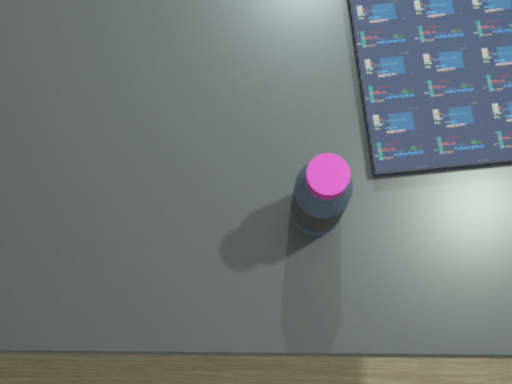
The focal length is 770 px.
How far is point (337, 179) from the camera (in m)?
0.53
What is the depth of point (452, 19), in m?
0.67
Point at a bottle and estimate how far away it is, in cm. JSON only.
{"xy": [321, 194], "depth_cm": 52.8}
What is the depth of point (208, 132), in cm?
65.4
